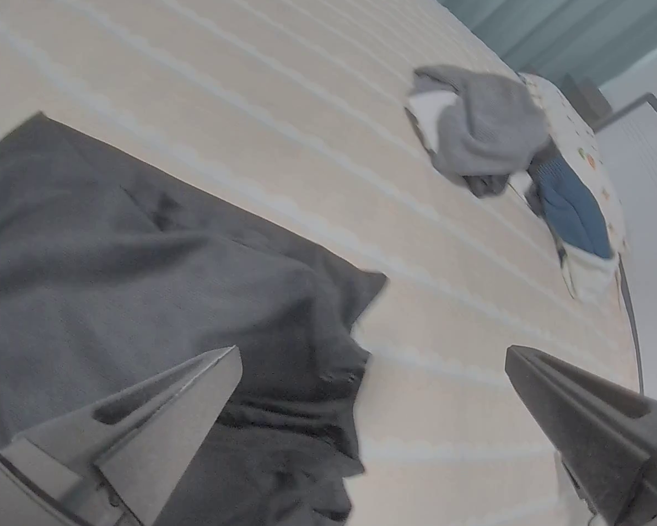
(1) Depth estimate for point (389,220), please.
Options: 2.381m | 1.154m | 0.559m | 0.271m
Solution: 0.271m
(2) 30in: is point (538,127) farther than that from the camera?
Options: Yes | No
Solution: No
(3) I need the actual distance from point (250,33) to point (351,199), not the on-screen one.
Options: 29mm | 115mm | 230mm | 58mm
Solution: 230mm
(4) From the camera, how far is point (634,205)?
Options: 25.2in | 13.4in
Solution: 25.2in
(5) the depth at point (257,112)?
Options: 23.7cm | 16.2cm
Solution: 23.7cm
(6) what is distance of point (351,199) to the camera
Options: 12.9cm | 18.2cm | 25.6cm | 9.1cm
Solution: 25.6cm
